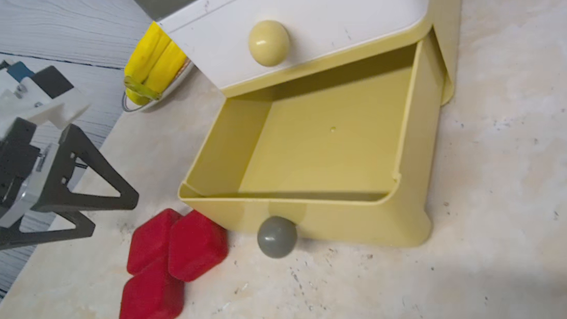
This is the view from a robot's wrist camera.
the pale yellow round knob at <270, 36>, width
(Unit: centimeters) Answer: 2.8 centimeters.
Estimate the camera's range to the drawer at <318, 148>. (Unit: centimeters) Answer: 31.0 centimeters.
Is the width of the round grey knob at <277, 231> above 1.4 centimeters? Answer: Yes.
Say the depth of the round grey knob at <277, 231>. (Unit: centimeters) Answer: 23.9 centimeters.
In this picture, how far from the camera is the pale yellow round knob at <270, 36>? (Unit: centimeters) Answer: 23.6 centimeters.
